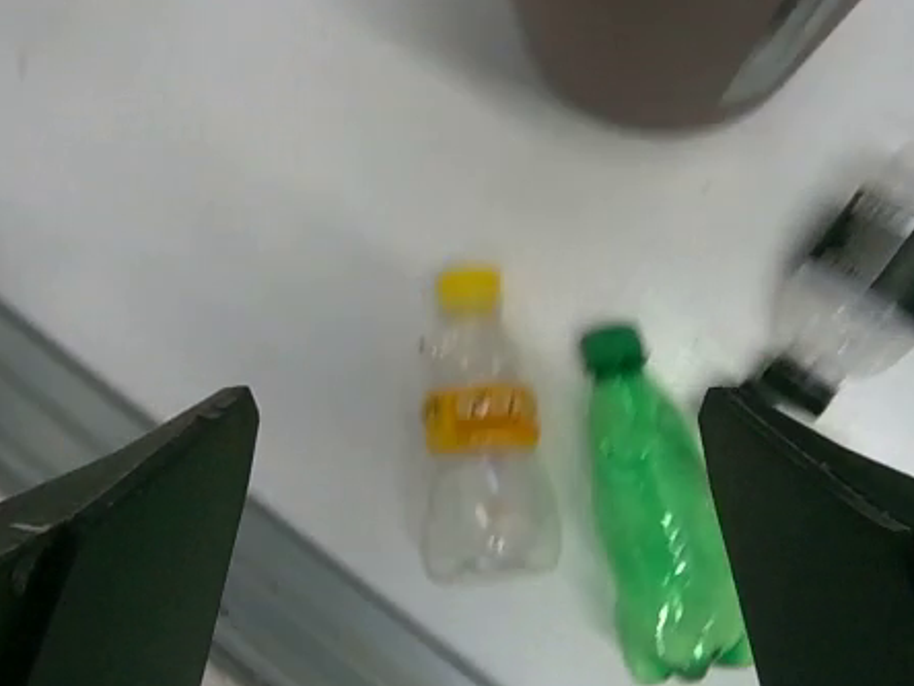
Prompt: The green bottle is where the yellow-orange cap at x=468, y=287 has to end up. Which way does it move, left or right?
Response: Right

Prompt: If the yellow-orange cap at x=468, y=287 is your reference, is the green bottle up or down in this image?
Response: Down

